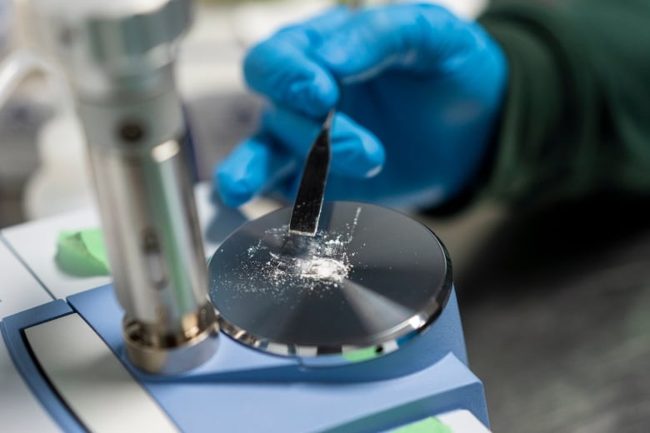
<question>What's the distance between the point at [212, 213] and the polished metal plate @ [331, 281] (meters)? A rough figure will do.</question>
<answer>approx. 0.08 meters</answer>
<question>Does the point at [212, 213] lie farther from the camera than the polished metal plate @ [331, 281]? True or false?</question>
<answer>true</answer>
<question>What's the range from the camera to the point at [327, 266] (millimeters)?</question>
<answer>approx. 278 millimeters</answer>
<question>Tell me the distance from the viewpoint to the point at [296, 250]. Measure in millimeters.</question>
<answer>approx. 285 millimeters</answer>
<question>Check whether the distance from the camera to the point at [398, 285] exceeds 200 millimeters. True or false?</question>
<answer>true</answer>
